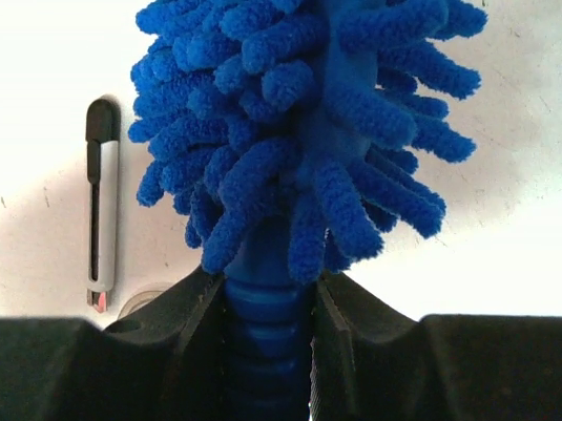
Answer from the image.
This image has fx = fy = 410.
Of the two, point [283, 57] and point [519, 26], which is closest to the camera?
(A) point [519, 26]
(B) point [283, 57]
(B) point [283, 57]

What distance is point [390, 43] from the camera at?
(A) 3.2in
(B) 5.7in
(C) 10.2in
(A) 3.2in

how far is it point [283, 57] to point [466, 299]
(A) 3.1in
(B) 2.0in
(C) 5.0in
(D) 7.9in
(D) 7.9in

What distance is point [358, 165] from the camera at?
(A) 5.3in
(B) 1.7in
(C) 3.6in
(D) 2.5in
(C) 3.6in

